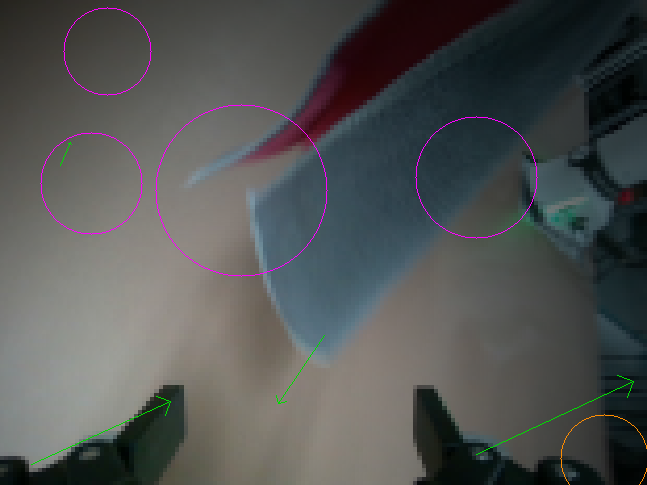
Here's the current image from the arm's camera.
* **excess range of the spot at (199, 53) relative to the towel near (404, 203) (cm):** 35.5
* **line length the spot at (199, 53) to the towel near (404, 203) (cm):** 47.5
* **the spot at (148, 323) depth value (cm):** 38.0
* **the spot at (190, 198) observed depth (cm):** 44.5
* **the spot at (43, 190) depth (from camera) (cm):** 37.1
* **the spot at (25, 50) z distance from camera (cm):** 40.5
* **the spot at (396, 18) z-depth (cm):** 14.5
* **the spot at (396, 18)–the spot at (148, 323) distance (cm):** 34.8
